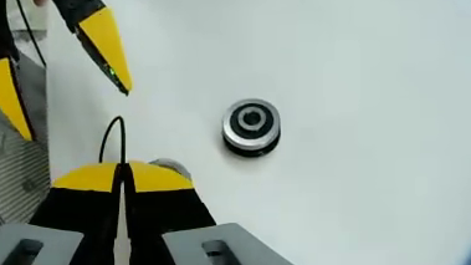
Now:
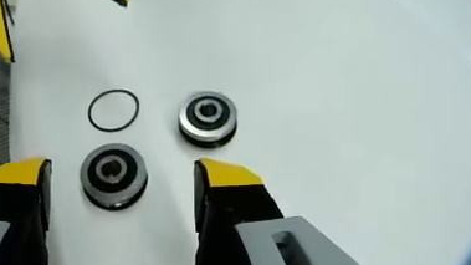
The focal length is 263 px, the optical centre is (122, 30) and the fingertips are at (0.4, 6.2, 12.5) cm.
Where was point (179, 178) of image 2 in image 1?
[225, 189]
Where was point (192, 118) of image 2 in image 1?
[235, 128]
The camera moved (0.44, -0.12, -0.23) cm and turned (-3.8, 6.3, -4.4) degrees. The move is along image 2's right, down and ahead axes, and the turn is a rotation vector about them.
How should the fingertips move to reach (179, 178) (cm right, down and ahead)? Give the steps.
Match in image 1: (225, 189)
Lens distortion: too large to triangulate
Estimated depth ≈ 15.2 cm
Right of the camera ≈ 3.8 cm
Down from the camera ≈ 9.8 cm
From the fingertips = (right, down, depth) - fingertips = (3.8, 9.8, 15.2) - (0.4, 6.2, 12.5) = (3.4, 3.6, 2.7) cm
If I closed now, would that point be between the fingertips? no
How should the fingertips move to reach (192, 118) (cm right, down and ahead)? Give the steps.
Match in image 1: (235, 128)
Lens distortion: too large to triangulate
Estimated depth ≈ 16.9 cm
Right of the camera ≈ 4.7 cm
Down from the camera ≈ 6.1 cm
From the fingertips = (right, down, depth) - fingertips = (4.7, 6.1, 16.9) - (0.4, 6.2, 12.5) = (4.3, -0.1, 4.4) cm
If I closed now, would that point be between the fingertips? no
